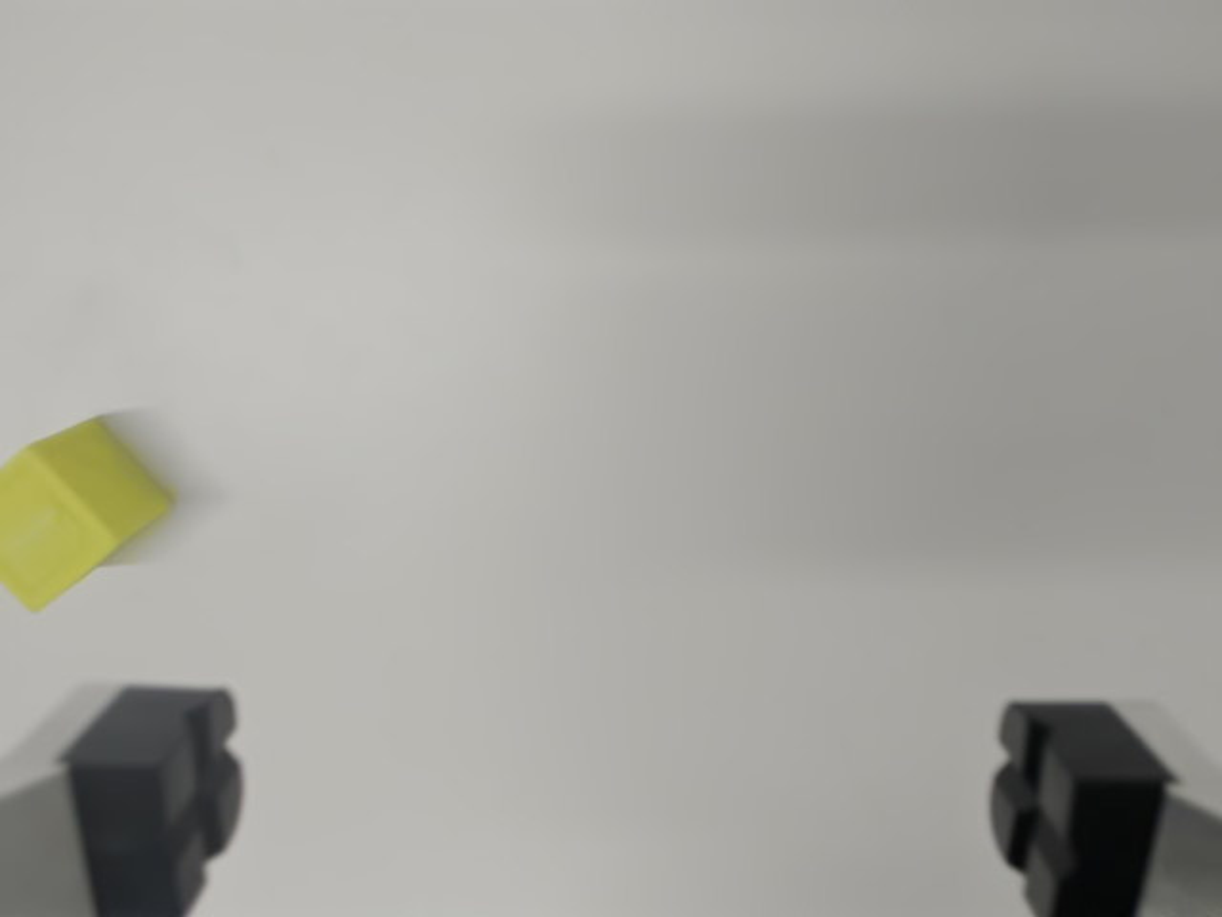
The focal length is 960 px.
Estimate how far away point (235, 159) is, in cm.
41.7
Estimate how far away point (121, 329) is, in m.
0.437
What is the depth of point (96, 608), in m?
0.473
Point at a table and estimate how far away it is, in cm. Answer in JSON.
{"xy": [631, 383], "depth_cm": 43.9}
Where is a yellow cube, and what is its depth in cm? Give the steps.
Pixel: (73, 509)
Edges: (24, 450), (106, 563)
Size in pixels = sqrt((106 - 24)^2 + (563 - 450)^2) = 140 px
Actual size: about 5.6 cm
Depth = focal length * actual size / size in pixels = 960 * 5.6 / 140 = 38.4 cm
